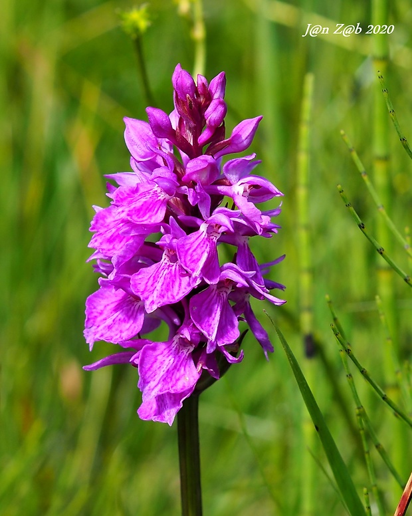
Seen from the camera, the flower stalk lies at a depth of 214 mm.
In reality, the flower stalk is 4 mm wide.
